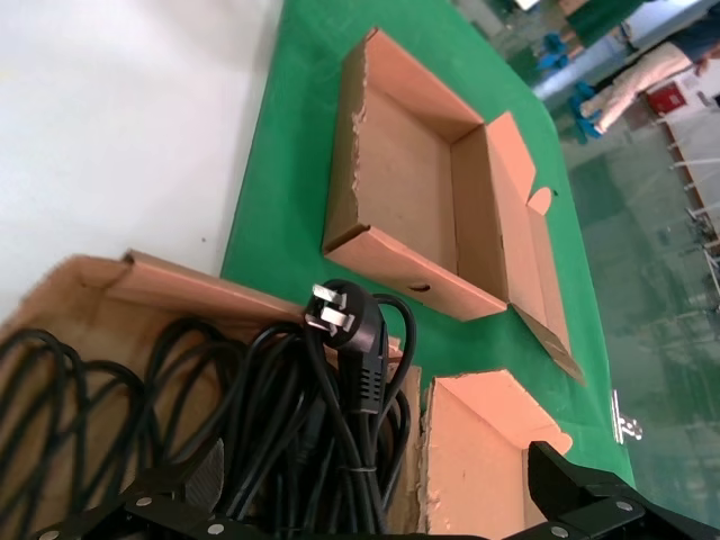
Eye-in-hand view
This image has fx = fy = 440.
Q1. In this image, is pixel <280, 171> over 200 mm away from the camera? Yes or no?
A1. yes

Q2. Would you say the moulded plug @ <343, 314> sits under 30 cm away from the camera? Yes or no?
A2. yes

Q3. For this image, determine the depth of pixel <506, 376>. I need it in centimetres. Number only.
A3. 32.6

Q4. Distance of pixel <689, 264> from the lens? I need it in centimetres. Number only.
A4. 422.4

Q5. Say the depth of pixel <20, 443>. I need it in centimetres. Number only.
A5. 18.6

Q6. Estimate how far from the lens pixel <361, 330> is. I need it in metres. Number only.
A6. 0.233

